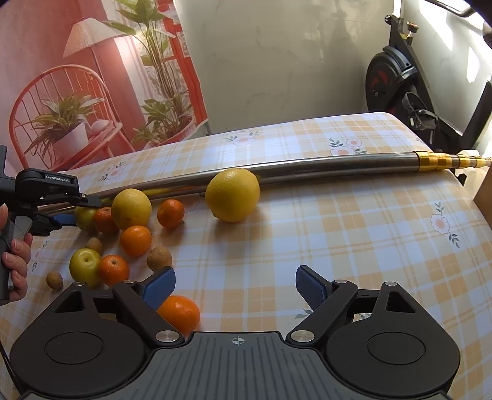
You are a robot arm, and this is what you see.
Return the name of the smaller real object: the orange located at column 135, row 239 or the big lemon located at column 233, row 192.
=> the orange
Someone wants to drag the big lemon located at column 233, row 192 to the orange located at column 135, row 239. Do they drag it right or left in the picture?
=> left
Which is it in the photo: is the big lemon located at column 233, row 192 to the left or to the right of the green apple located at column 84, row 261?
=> right
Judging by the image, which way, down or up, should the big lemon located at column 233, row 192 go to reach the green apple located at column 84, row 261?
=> down
